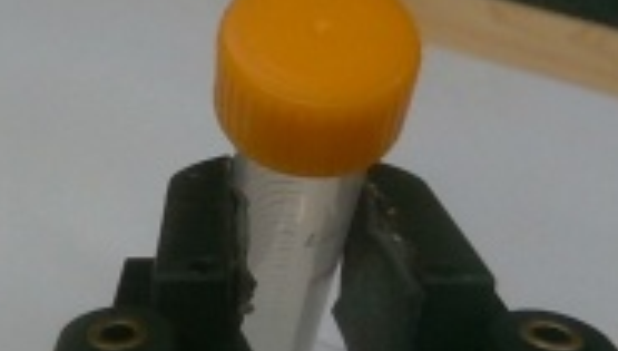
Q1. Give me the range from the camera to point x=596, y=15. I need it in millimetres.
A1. 1595

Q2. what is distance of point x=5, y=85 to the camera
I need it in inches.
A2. 13.0

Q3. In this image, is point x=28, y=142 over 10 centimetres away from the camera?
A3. Yes.

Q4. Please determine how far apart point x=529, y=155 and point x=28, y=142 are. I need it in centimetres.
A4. 22.5

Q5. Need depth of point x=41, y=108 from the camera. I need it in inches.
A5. 12.7

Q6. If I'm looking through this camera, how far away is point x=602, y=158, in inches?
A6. 13.8

